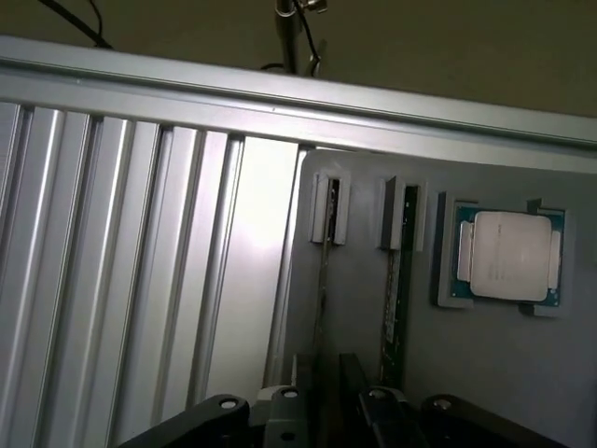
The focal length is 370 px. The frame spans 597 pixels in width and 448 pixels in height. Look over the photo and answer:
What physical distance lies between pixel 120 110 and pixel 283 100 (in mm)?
90

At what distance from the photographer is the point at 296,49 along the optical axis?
1.488 ft

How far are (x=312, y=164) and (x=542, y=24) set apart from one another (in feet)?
4.063

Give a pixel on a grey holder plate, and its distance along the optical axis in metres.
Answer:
[365,322], 0.189 metres

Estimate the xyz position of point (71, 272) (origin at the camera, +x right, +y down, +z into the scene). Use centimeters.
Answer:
(-12.6, 2.4, 20.2)

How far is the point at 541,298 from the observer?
175mm

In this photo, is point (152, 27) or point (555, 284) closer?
point (555, 284)

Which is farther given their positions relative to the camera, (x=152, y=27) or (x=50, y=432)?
(x=152, y=27)

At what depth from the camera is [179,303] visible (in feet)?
0.652

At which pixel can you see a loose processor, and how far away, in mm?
[507, 257], 176 mm

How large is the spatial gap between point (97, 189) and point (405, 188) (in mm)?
164

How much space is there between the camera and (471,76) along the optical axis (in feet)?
3.422

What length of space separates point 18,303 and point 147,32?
1.079 metres

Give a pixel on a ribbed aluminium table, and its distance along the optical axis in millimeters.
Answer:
(140,280), 201 millimeters

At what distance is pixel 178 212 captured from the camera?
20.1 cm

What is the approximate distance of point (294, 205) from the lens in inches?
7.96

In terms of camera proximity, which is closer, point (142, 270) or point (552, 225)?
point (552, 225)

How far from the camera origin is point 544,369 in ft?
0.608

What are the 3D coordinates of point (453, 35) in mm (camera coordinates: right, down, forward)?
(451, -556, 1051)

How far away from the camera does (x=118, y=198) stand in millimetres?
202
